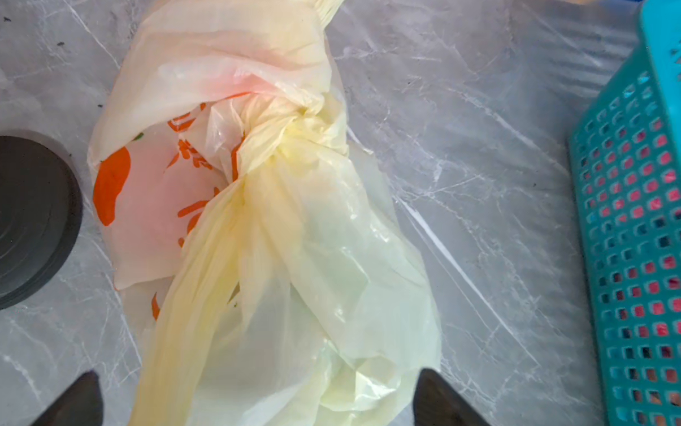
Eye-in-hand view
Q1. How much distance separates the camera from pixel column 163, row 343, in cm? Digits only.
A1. 12.4

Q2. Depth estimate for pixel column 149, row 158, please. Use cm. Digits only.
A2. 17.1

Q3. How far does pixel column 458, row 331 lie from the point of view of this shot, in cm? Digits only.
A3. 29.0

